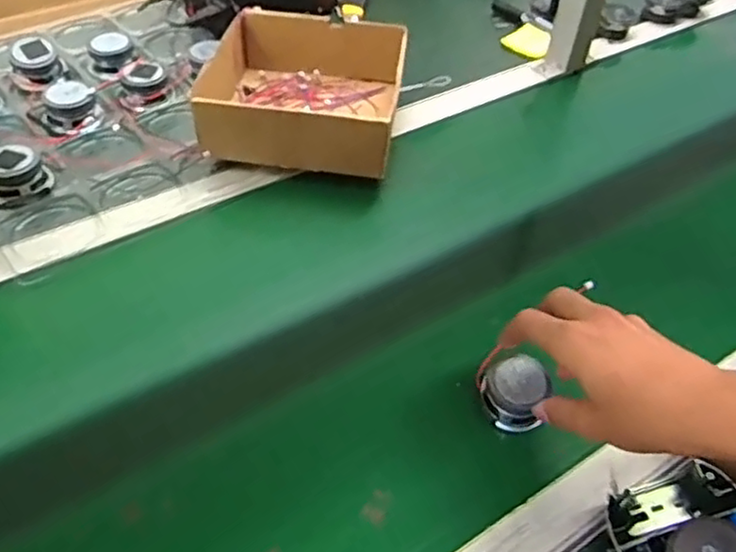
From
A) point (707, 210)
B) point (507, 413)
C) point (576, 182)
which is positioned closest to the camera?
point (507, 413)

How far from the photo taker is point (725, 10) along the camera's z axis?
1010 millimetres

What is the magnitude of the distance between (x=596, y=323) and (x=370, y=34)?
1.641 feet

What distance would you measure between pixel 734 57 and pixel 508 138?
824 mm

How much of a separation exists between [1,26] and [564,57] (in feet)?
4.79

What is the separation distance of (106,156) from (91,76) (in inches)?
5.81

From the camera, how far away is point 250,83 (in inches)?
30.90

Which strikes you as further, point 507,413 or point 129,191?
point 129,191

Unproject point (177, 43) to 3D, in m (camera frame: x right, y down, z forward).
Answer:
(-0.263, -0.322, 0.911)

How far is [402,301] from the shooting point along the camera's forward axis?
0.92m

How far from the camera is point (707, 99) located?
1.45m

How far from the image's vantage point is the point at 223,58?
28.79 inches

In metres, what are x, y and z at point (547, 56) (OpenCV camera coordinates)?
(0.235, -0.286, 0.858)

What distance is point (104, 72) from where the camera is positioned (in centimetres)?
81.3

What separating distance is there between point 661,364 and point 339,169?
15.50 inches

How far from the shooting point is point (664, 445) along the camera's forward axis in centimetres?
36.8

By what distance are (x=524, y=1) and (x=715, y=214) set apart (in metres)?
0.45

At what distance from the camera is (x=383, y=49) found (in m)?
0.78

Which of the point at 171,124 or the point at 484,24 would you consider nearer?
the point at 171,124

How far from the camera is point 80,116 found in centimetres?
72.8

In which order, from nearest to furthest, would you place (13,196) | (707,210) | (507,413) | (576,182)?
(507,413) → (13,196) → (707,210) → (576,182)

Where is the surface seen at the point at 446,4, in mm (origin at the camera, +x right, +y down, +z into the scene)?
(118, -410, 992)

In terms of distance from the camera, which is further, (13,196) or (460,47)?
(460,47)
